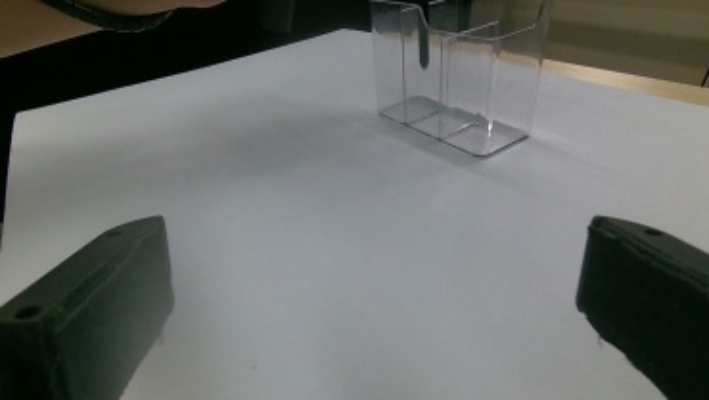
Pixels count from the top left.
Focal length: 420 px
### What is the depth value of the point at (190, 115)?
Approx. 17.0 inches.

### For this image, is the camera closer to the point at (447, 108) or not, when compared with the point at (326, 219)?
No.

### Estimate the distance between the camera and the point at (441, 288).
Approx. 8.1 inches.

